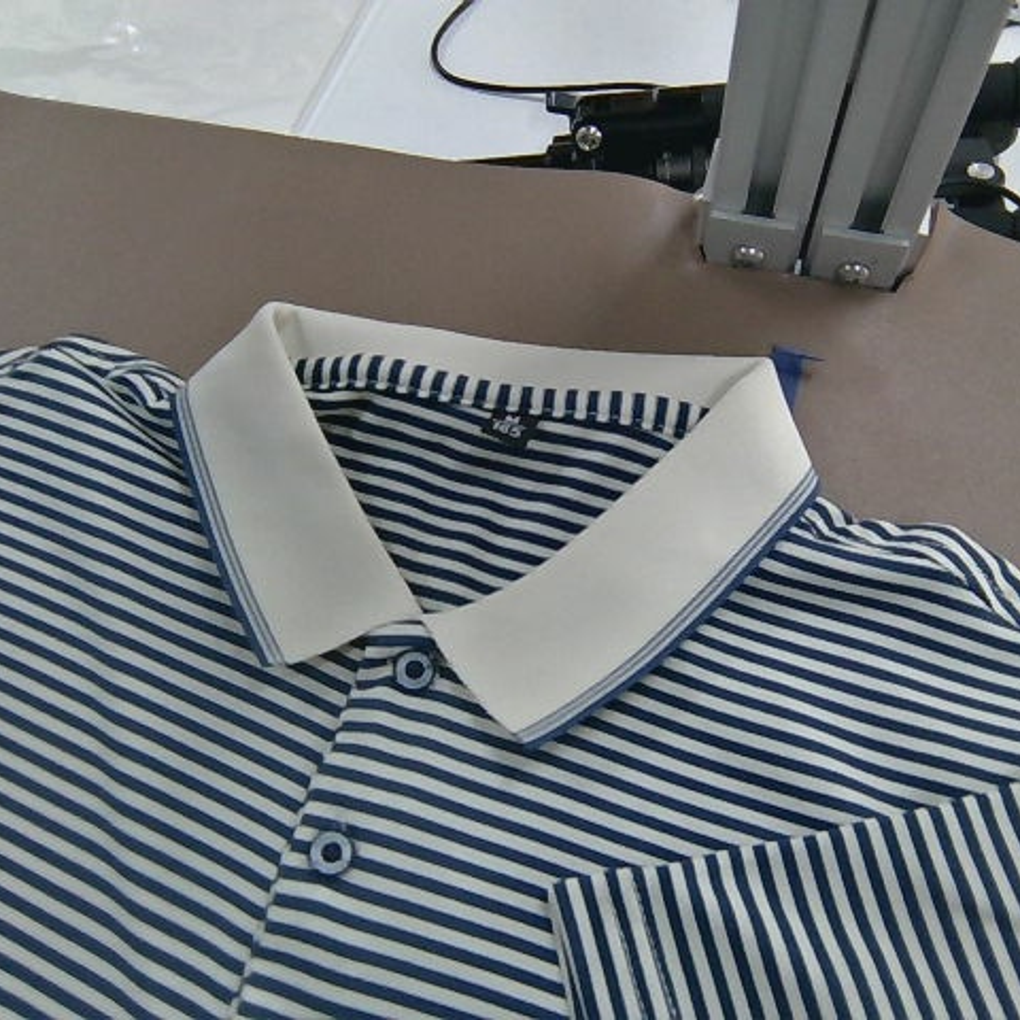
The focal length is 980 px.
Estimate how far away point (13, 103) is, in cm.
37.1
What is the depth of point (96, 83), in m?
0.521
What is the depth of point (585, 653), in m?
0.261
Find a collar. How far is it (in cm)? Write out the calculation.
Pixel: (553, 642)
Opposite edges: (198, 500), (753, 564)
Size in the image = √((753 - 198)² + (564 - 500)²) = 559 px
Actual size ≈ 16.0 cm
Depth = focal length · actual size / size in the image = 980 · 16.0 / 559 = 28.1 cm
